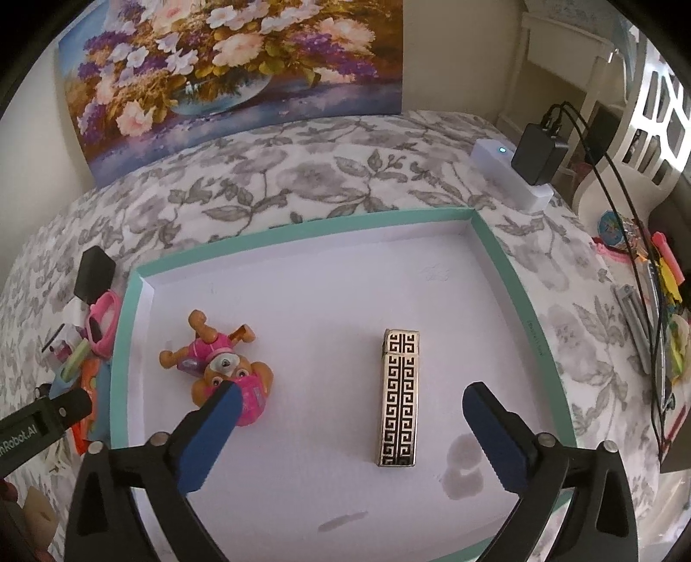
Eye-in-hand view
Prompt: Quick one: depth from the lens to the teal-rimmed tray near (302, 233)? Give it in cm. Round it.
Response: The depth is 19 cm.

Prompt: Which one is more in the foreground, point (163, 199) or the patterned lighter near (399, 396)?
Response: The patterned lighter near (399, 396), by the look of it.

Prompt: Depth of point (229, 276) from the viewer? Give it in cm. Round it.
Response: Somewhere near 20 cm.

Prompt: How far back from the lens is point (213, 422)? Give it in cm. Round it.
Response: The depth is 8 cm.

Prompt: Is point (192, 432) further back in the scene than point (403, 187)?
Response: no

